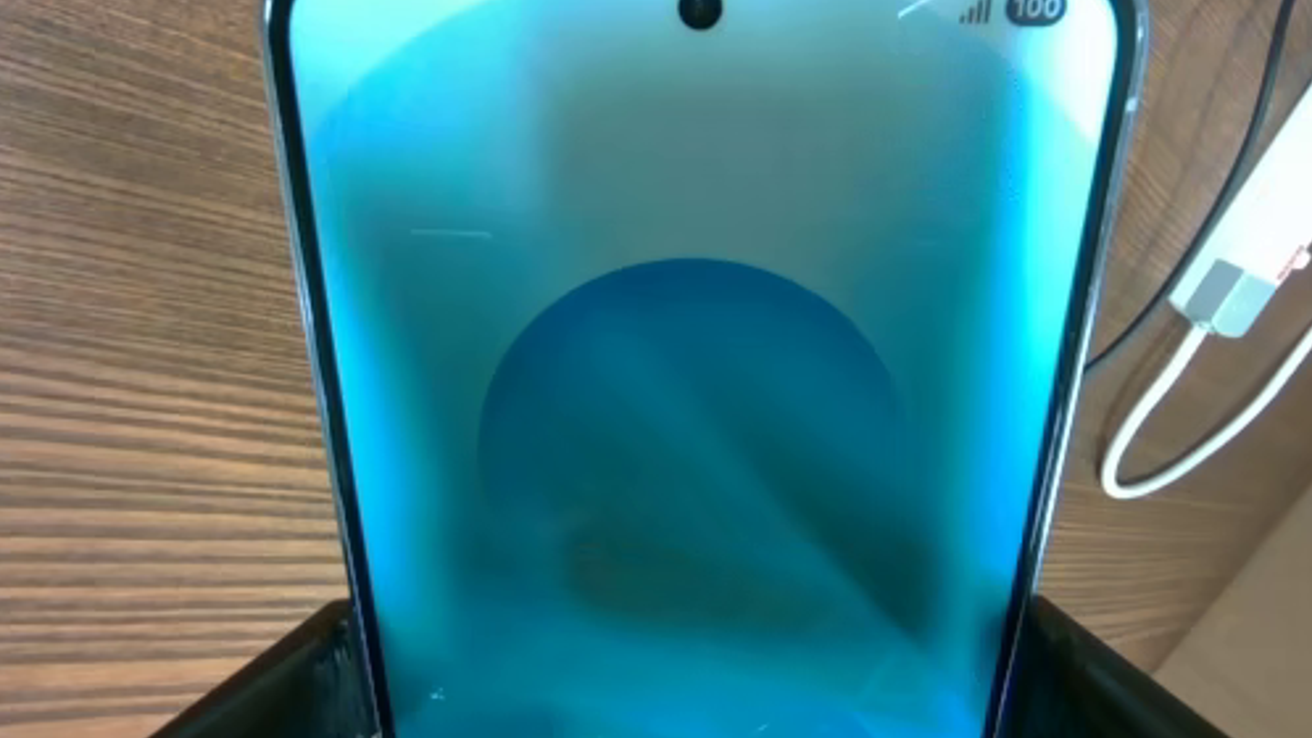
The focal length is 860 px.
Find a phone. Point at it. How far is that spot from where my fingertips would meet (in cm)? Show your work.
Where the fingertips would meet: pixel (678, 647), depth ~ 9.5 cm
Phone: pixel (699, 159), depth ~ 7.1 cm
Forward = object depth - fingertip depth = 7.1 - 9.5 = -2.4 cm
Right of the fingertips ~ 0.2 cm
Down from the fingertips ~ -4.9 cm
Straight-line distance = sqrt(forward**2 + right**2 + down**2) = sqrt((-2.4)**2 + 0.2**2 + (-4.9)**2) = 5.5 cm
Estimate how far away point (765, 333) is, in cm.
7.6
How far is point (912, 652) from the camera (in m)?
0.087
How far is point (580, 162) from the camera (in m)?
0.070
